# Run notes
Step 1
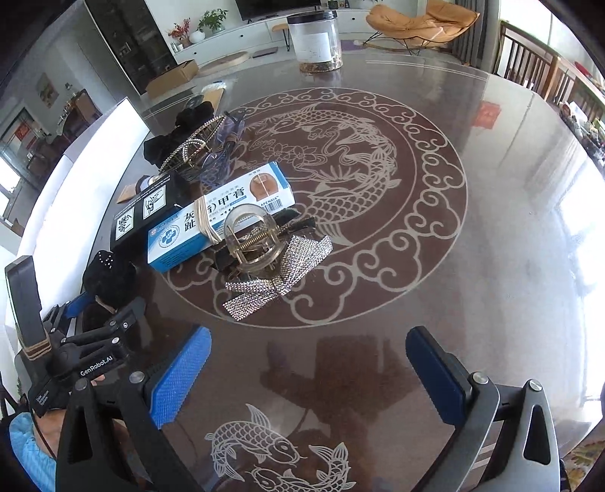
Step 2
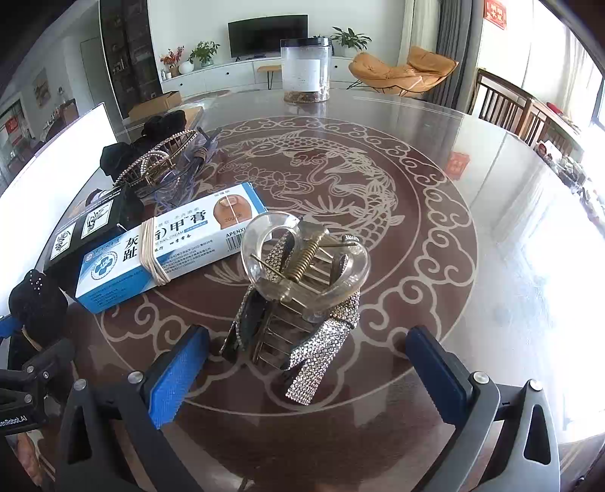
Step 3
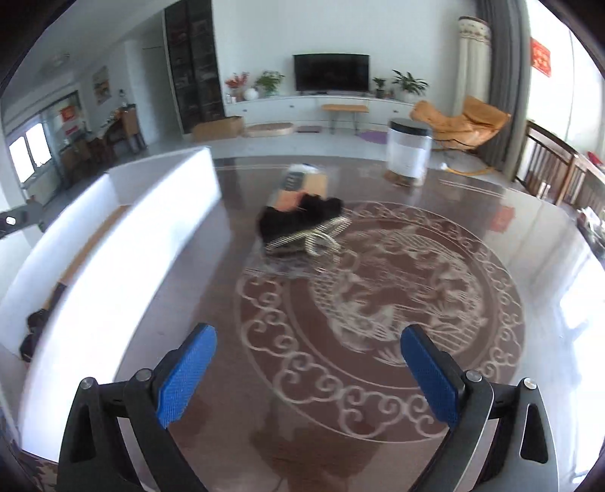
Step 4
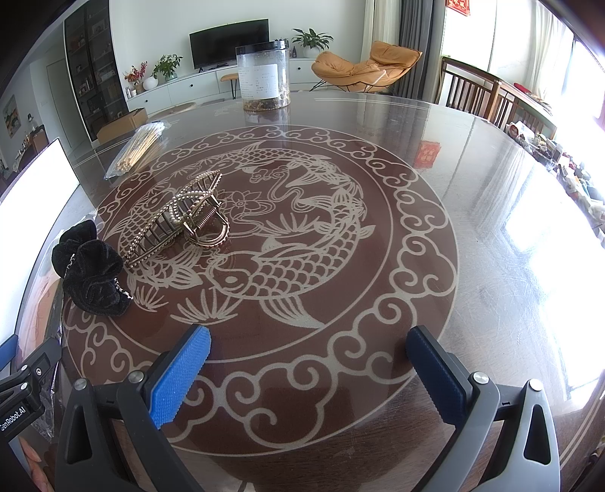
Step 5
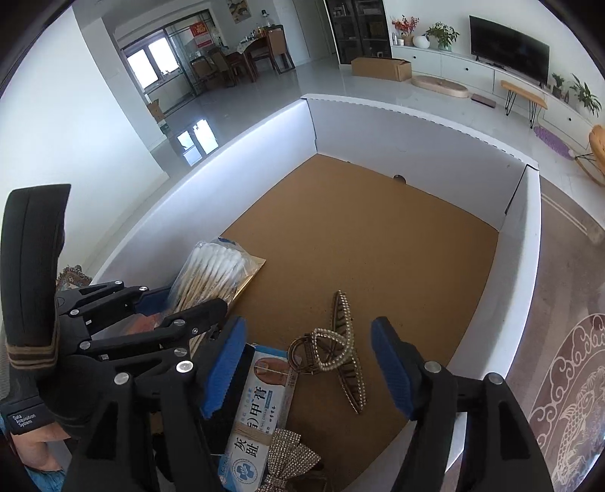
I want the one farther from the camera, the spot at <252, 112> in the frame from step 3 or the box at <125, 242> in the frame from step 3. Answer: The spot at <252, 112> in the frame from step 3.
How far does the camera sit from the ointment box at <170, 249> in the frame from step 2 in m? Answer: About 0.110 metres.
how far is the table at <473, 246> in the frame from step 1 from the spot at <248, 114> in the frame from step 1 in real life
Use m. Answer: I'd say 0.308 metres.
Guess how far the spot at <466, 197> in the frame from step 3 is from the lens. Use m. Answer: It's roughly 0.350 metres from the lens.
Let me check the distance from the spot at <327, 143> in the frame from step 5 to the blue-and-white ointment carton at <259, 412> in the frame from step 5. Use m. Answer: Just about 0.314 metres.
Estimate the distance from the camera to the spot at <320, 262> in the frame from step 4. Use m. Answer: The camera is 0.139 metres from the spot at <320, 262> in the frame from step 4.
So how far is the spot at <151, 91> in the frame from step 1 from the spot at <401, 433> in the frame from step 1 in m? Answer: Approximately 3.252 metres.
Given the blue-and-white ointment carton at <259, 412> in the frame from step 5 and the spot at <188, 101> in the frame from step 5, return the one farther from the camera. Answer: The spot at <188, 101> in the frame from step 5 is further away.
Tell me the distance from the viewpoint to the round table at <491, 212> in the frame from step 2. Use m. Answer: It's 0.168 metres away.
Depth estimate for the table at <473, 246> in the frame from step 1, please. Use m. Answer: Looks like 0.152 metres.
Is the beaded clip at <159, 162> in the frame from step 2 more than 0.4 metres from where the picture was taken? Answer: Nope
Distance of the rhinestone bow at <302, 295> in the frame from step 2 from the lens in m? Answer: Around 0.090 metres.
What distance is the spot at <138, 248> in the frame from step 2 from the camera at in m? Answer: About 0.111 metres from the camera.
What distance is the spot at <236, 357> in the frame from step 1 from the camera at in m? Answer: The spot at <236, 357> in the frame from step 1 sits about 0.151 metres away.
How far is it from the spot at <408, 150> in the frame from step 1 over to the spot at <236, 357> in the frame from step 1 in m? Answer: Estimated: 0.240 metres.
